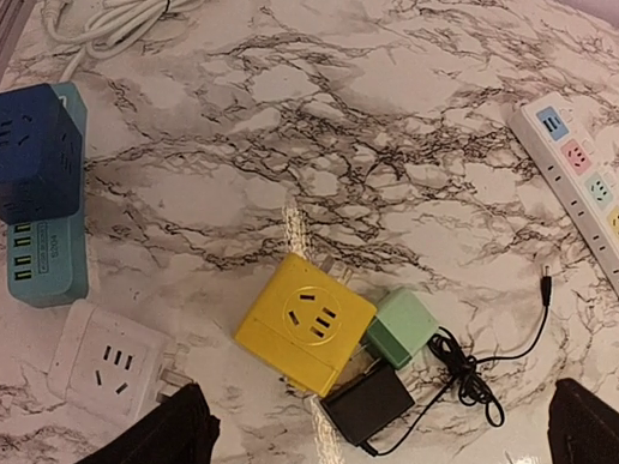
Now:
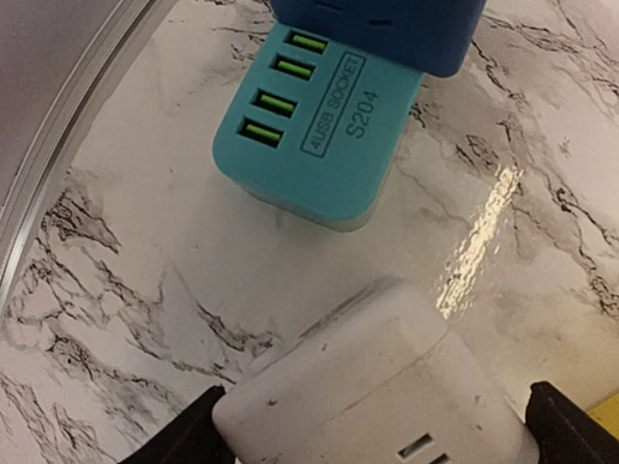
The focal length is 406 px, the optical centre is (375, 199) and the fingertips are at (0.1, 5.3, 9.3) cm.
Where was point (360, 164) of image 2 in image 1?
[62, 266]
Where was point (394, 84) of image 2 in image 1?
[60, 227]
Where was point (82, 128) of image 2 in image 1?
out of view
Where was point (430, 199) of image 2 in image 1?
[109, 266]
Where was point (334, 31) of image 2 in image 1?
[29, 218]
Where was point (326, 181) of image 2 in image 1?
[53, 280]
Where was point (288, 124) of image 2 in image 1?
[31, 265]
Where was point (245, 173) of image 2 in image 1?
[25, 294]
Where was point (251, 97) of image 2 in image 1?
[13, 263]
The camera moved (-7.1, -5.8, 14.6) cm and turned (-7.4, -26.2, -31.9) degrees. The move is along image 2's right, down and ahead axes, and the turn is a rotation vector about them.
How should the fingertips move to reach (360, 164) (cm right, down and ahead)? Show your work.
Same point in image 1: (62, 266)
Lens distortion: too large to triangulate
Estimated depth ≈ 10.8 cm
Right of the camera = (x - centre x) · depth / focal length = (360 - 375) · 10.8 / 406 = -0.4 cm
Down from the camera = (y - centre y) · depth / focal length = (164 - 199) · 10.8 / 406 = -0.9 cm
Offset = (right, down, depth) - fingertips = (-0.4, -0.9, 10.8) - (0.1, 5.3, 9.3) = (-0.5, -6.2, 1.5) cm
If I closed now, would that point be between the fingertips? no
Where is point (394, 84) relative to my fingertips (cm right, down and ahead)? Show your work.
Same point in image 1: (60, 227)
Lens distortion: too large to triangulate
Estimated depth ≈ 11.2 cm
Right of the camera = (x - centre x) · depth / focal length = (394 - 375) · 11.2 / 406 = 0.5 cm
Down from the camera = (y - centre y) · depth / focal length = (84 - 199) · 11.2 / 406 = -3.2 cm
Offset = (right, down, depth) - fingertips = (0.5, -3.2, 11.2) - (0.1, 5.3, 9.3) = (0.4, -8.5, 1.9) cm
If I closed now, would that point be between the fingertips? no
